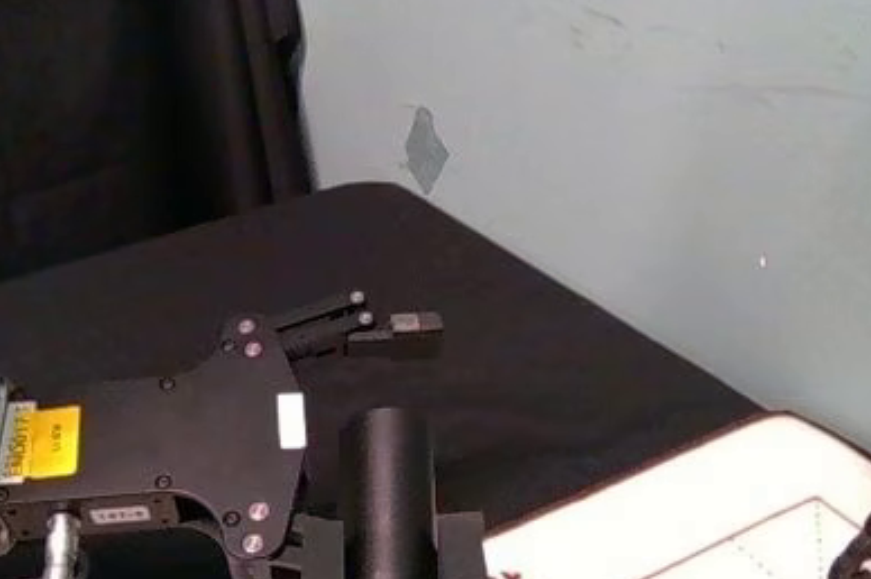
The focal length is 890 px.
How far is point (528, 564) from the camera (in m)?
0.379
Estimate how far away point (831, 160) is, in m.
0.387
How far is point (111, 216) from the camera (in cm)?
92.4
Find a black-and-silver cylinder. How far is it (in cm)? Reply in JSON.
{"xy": [387, 458], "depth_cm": 16.6}
